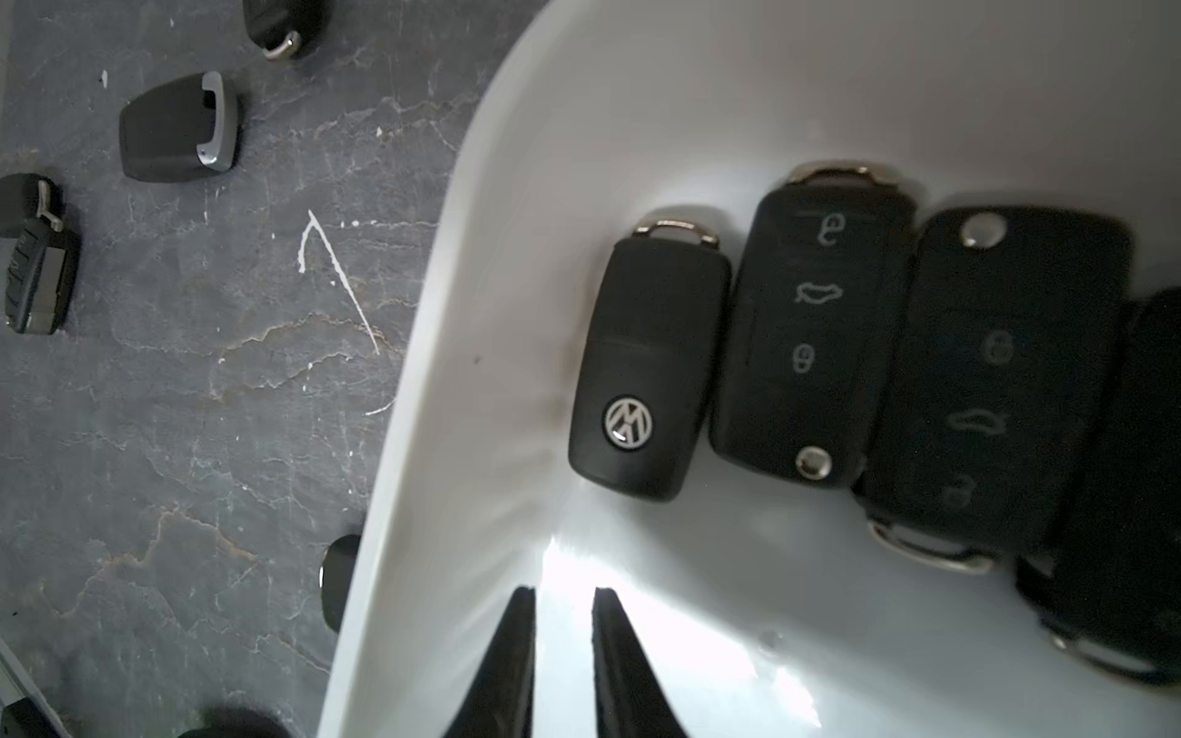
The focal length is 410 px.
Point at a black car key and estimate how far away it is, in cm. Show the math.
Location: (644, 384)
Opposite edges: (584, 348), (711, 378)
Apparent size = √((711 - 584)² + (378 - 348)²) = 130 px
True size ≈ 3.2 cm
Distance from the camera = focal length × true size / apparent size = 410 × 3.2 / 130 = 10.1 cm
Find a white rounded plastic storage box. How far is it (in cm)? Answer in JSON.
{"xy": [441, 331], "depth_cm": 7.3}
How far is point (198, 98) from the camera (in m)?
0.186
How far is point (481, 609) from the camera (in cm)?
10.9
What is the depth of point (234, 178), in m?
0.198
